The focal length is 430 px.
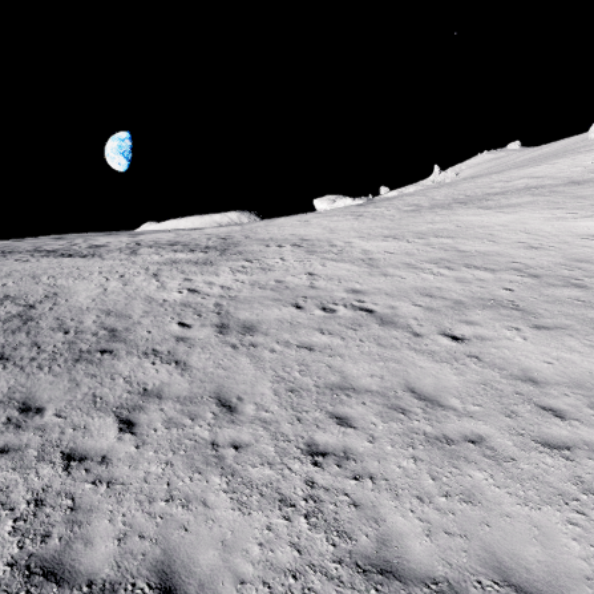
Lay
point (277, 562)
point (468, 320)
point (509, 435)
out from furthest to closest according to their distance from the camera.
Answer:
point (468, 320)
point (509, 435)
point (277, 562)

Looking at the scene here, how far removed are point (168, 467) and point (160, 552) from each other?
163cm

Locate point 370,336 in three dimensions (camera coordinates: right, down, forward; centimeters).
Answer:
(201, 108, 1168)

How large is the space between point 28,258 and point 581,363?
106 feet

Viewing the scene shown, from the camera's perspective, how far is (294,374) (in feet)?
32.8

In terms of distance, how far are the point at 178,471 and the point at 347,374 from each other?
14.4 feet

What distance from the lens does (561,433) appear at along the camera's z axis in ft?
25.0

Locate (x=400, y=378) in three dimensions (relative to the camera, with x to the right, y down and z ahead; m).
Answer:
(2.34, 1.82, 9.63)

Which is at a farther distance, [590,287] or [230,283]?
[230,283]

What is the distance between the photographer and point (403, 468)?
696 centimetres

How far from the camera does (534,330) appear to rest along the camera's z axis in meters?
11.4

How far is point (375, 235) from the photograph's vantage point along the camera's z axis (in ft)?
80.2

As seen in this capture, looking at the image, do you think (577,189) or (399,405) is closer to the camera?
(399,405)

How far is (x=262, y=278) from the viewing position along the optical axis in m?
18.0

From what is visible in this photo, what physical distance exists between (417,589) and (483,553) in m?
1.05

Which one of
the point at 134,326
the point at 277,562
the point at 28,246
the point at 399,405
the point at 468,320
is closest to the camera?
the point at 277,562

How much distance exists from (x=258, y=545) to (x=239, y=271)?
14663 millimetres

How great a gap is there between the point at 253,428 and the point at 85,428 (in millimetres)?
3232

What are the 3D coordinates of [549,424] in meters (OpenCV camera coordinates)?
(4.64, 2.34, 7.88)

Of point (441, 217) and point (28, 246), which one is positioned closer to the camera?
point (441, 217)

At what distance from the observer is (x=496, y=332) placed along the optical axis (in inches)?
451

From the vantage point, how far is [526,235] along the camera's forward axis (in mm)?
19981

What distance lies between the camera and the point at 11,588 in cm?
520
